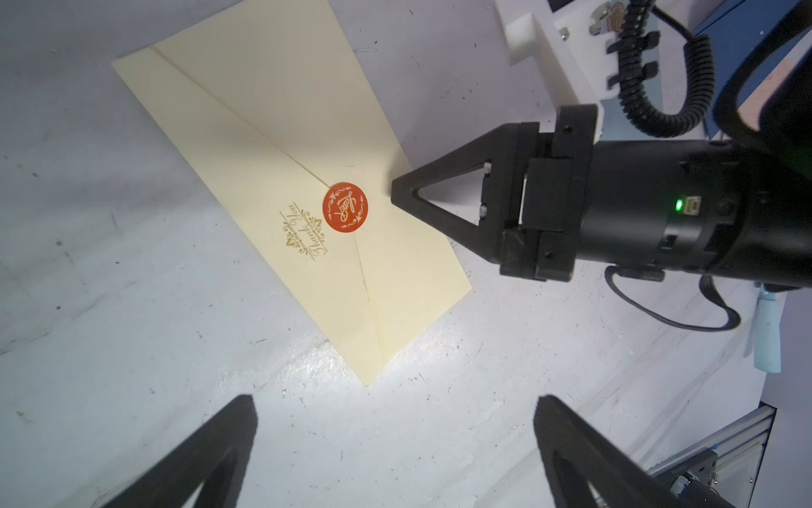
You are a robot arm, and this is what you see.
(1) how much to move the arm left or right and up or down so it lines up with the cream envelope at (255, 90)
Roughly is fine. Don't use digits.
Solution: left by eight centimetres / up by nine centimetres
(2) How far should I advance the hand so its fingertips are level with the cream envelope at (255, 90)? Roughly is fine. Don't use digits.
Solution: eleven centimetres
